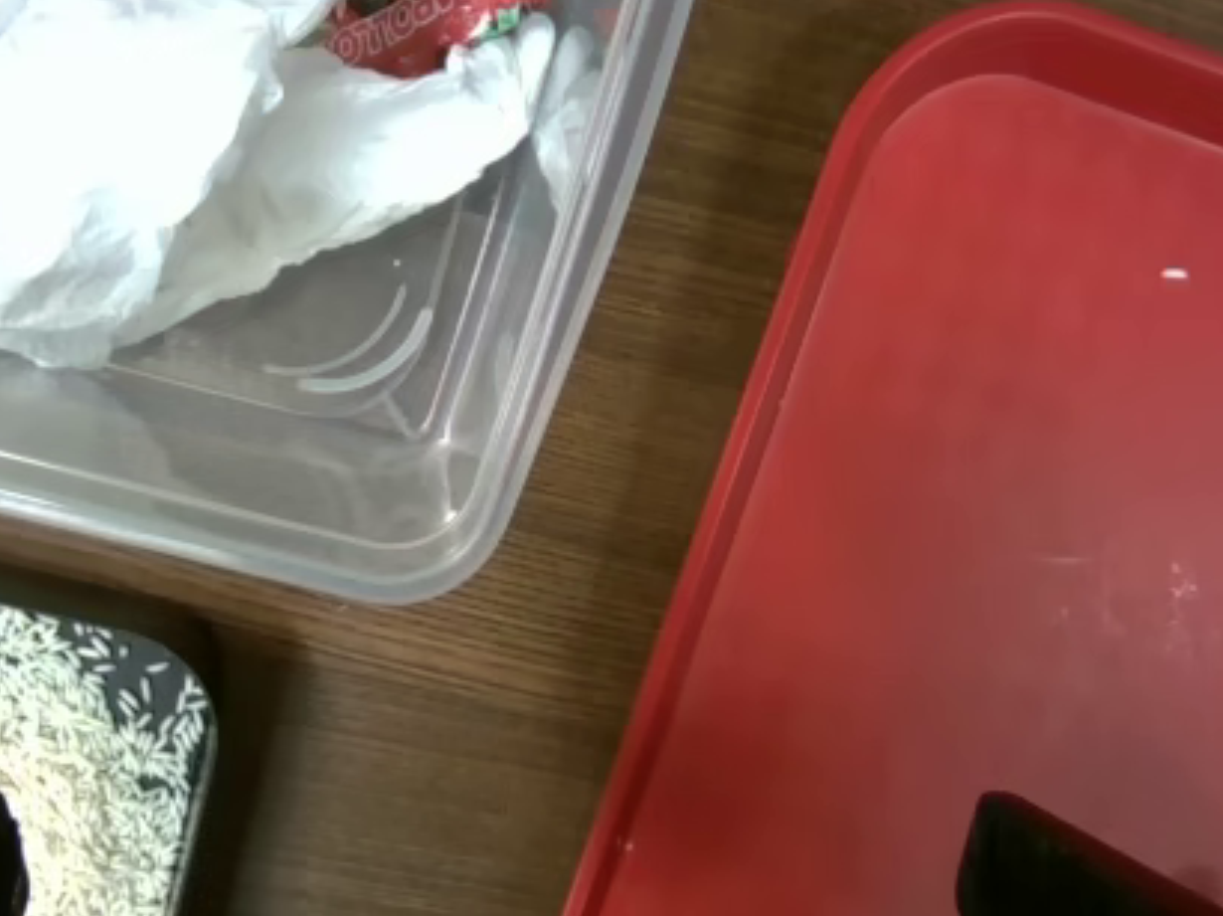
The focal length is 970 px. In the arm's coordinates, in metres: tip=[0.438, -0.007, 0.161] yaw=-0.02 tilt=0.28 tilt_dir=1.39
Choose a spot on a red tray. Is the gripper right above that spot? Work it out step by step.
Red tray: pixel (1066, 586)
Where the gripper would land: (467, 519)
Gap right in the picture ≈ 0.169 m
Gap up in the picture ≈ -0.020 m
Picture right, in the arm's axes = (cos(yaw), sin(yaw)) = (cos(-0.02), sin(-0.02)) = (1.000, -0.020)
Picture up, in the arm's axes = (-sin(yaw), cos(yaw)) = (0.020, 1.000)
Move = gap right · picture right + gap up · picture up = 0.169 · (1.000, -0.020) + (-0.020) · (0.020, 1.000) = (0.169, -0.023) m
Goal = tip + move = (0.438, -0.007) + (0.169, -0.023) = (0.607, -0.030) m
Distance to move = √(0.169² + (-0.023)²) = 0.171 m
Lined up (within 0.02 m)? 0.171 ≥ 0.02, so no
